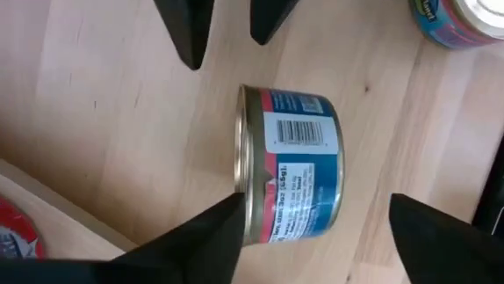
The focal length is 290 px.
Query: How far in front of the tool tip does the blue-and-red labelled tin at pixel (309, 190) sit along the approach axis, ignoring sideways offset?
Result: Around 1.2 cm
